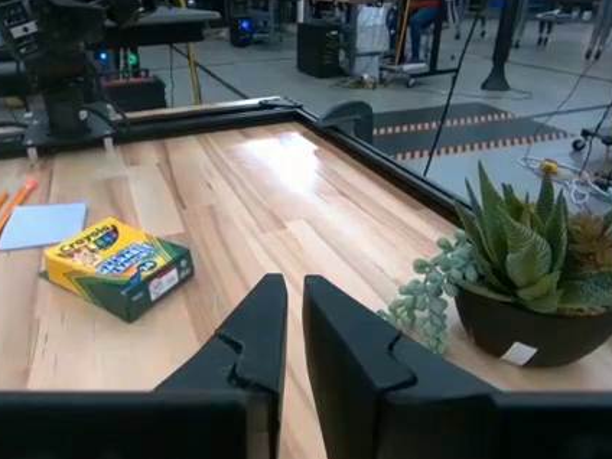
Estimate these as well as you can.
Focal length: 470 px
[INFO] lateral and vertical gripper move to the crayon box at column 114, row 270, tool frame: 0.12 m left, then 0.11 m down.
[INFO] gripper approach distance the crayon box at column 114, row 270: 0.23 m.
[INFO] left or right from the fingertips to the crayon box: Left.
